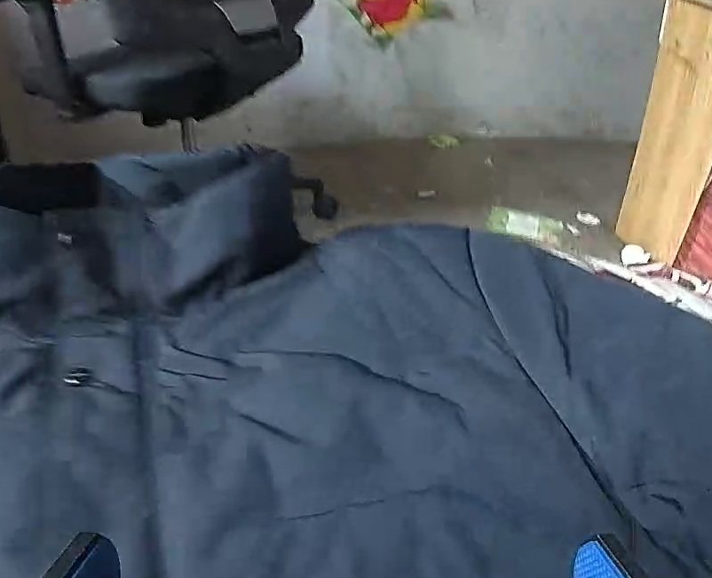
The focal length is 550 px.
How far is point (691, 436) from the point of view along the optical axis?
19.1 centimetres

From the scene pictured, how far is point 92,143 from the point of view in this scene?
5.293ft

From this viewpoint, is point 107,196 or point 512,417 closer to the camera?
point 512,417

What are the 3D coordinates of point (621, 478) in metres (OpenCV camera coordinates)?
(0.109, 0.073, 0.194)

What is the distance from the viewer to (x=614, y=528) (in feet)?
0.61

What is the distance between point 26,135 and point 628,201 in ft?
6.01

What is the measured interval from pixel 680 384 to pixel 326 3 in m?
1.68

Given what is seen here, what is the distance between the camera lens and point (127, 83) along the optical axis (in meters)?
0.81

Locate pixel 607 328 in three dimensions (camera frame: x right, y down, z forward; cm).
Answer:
(12.5, 1.6, 25.1)

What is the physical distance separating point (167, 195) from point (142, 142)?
149.8 cm

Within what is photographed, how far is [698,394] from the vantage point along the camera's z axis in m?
0.21

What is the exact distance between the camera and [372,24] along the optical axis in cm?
165.0

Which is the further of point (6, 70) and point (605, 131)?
point (605, 131)

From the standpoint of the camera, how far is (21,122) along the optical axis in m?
1.49

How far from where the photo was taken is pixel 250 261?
33.3cm

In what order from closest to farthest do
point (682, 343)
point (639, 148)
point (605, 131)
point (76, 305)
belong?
point (682, 343) < point (76, 305) < point (639, 148) < point (605, 131)

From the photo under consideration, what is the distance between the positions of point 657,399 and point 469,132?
73.26 inches

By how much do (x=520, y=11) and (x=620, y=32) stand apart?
449 mm

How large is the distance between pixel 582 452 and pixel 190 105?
876 millimetres

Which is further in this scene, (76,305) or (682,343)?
(76,305)

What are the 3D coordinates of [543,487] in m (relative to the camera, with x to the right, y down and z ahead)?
(0.077, 0.079, 0.203)

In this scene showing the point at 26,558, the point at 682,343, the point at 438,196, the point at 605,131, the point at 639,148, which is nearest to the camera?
the point at 26,558

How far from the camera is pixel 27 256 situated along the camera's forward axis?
0.30 m
